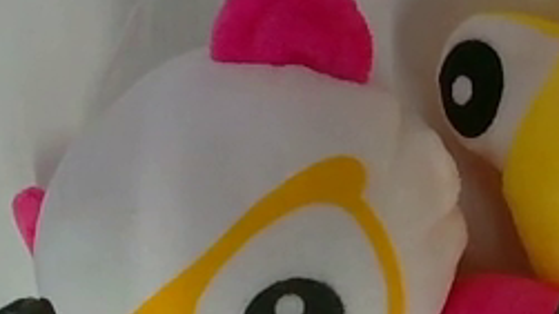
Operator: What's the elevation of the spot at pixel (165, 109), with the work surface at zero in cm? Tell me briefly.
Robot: Its height is 7 cm.
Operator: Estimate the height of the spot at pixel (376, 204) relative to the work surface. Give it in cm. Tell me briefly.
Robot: Its height is 8 cm.
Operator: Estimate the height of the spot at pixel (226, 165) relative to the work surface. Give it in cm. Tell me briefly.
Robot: Its height is 8 cm.
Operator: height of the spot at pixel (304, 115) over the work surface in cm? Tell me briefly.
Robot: It's 7 cm up.
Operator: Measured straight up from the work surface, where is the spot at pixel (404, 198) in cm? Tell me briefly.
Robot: It's 7 cm up.
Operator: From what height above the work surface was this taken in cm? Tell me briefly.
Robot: The camera is at 25 cm.
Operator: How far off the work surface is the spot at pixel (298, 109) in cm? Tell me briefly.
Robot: It's 7 cm up.
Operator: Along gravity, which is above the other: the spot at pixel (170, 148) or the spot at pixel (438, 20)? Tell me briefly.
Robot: The spot at pixel (170, 148) is higher.
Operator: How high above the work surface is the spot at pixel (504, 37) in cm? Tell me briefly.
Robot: Its height is 3 cm.
